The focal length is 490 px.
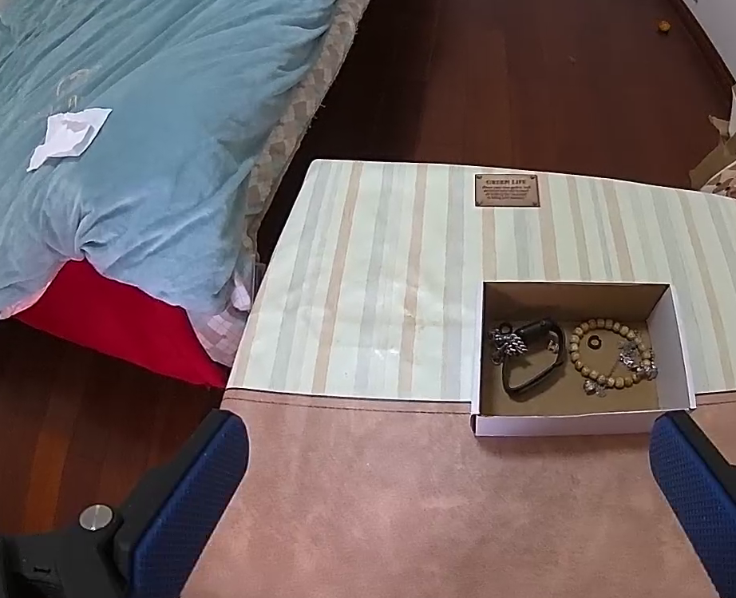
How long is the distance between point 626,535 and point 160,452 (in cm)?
88.4

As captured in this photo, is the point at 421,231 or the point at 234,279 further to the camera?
the point at 234,279

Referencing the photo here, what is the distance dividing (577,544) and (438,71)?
1.39 metres

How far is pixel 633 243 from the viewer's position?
0.48 meters

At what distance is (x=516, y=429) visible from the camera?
14.91 inches

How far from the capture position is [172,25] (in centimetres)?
67.7

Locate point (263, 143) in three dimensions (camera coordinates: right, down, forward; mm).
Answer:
(-143, -203, 621)

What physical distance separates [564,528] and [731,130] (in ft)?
3.15

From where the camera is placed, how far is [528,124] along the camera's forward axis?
3.988ft

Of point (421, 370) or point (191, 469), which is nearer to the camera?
point (191, 469)

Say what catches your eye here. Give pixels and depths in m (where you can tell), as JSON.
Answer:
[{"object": "wooden bead bracelet", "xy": [607, 364]}, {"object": "shallow cardboard box", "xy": [563, 425], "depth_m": 0.361}, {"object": "small brown label", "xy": [507, 190], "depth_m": 0.543}, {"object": "pink cloth", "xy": [467, 576], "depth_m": 0.354}, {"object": "black band", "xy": [532, 364]}]

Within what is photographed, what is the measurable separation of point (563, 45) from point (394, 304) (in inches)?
54.21

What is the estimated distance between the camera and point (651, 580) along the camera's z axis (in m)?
0.31

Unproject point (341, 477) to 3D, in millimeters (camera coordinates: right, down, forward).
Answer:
(-27, 159, 418)

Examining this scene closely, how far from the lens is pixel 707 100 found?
1168mm

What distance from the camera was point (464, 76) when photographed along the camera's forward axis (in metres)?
1.36

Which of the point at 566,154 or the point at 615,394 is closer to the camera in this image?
the point at 615,394

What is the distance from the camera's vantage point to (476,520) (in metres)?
0.38
